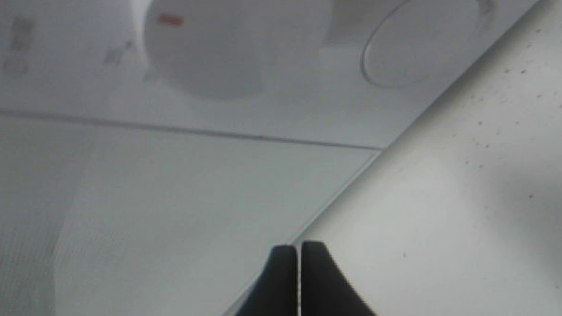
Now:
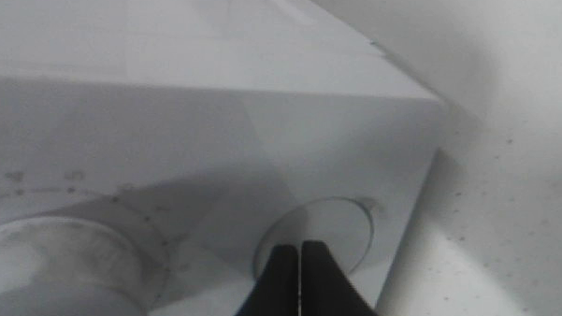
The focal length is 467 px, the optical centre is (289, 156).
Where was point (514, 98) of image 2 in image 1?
out of view
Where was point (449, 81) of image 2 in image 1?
out of view
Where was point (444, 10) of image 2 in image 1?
out of view
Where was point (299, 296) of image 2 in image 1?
on the gripper
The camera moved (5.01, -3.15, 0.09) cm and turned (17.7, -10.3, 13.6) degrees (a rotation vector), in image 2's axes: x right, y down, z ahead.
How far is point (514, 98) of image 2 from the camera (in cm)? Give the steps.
In image 1: out of view, so can't triangulate
Depth ≈ 11.8 cm
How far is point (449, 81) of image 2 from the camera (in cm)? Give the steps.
In image 1: out of view, so can't triangulate
Depth ≈ 13.8 cm
